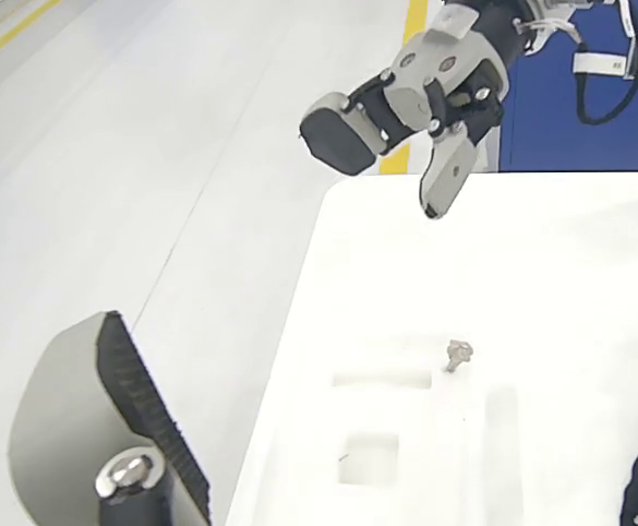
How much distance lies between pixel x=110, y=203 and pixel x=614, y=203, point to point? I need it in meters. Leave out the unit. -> 1.757
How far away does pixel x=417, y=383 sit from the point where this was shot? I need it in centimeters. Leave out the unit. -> 47.8
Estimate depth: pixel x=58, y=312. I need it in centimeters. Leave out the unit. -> 164.6
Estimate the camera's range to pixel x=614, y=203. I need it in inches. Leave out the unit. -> 25.0
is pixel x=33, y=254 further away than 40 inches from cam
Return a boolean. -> true
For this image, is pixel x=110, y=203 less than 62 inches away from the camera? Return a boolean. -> false
